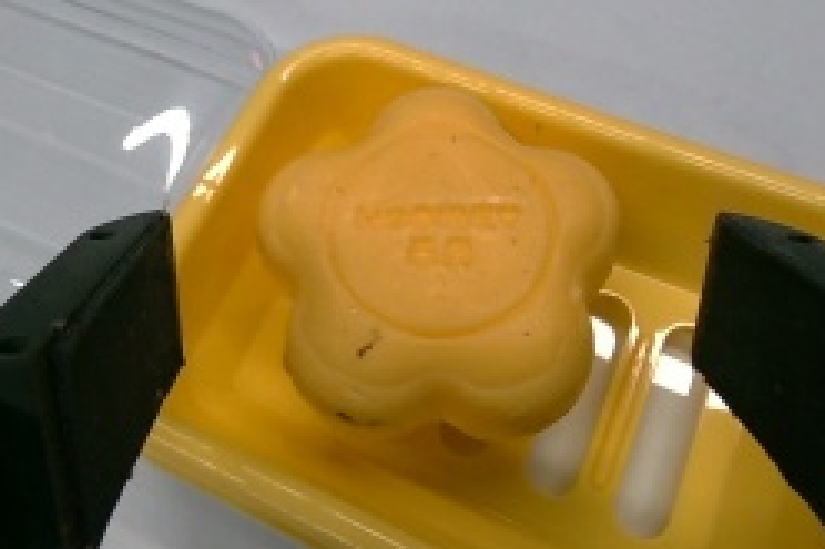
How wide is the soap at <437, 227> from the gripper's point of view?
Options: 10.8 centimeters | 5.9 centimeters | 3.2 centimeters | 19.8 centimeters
5.9 centimeters
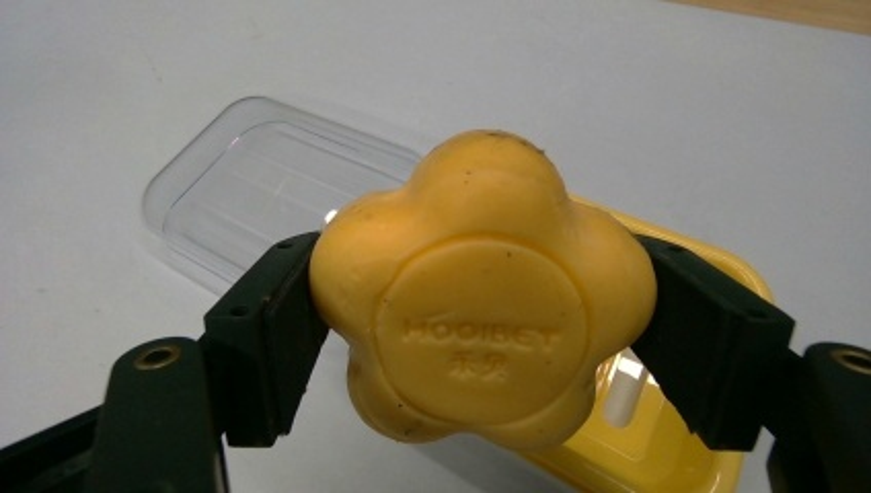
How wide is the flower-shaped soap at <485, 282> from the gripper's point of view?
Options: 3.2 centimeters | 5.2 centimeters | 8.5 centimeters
5.2 centimeters
